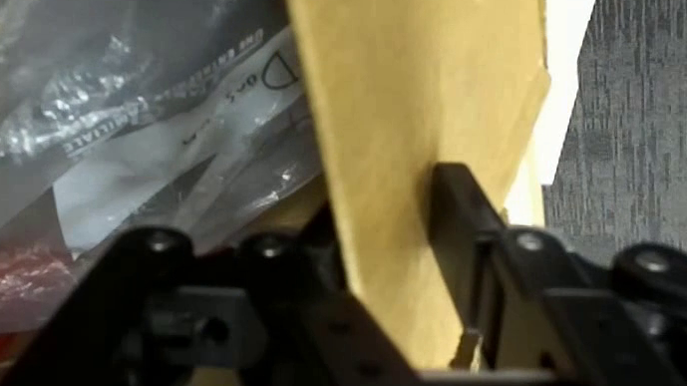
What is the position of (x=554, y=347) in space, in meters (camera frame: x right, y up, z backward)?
(0.030, -0.022, -0.112)

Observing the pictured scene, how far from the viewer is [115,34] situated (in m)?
0.196

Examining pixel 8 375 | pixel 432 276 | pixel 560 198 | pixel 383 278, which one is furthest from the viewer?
pixel 560 198

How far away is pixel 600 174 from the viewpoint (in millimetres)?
1444

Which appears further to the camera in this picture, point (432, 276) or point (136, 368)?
point (432, 276)

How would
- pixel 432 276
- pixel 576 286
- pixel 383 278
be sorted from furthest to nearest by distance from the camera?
1. pixel 432 276
2. pixel 383 278
3. pixel 576 286

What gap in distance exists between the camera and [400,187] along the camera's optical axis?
0.159 metres

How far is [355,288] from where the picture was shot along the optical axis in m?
0.140

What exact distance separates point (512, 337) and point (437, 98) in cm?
7.2

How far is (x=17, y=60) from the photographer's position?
195 millimetres

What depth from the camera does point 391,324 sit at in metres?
0.154

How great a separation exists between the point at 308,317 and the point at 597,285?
0.174 feet

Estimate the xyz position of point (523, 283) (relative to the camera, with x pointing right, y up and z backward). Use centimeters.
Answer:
(2.9, -1.4, -12.4)

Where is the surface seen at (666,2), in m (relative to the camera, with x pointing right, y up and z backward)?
(0.520, 0.312, -1.229)

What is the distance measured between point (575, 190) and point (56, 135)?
1.382 metres

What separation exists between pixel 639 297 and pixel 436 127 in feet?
0.262

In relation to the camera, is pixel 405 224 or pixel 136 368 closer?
pixel 136 368

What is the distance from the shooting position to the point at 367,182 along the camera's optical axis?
14.1 centimetres

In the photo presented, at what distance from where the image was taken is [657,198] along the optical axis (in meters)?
1.428

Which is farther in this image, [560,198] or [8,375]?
[560,198]

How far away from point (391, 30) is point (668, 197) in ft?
4.571

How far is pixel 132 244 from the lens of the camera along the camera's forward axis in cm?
12.0

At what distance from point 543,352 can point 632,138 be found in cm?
136.1
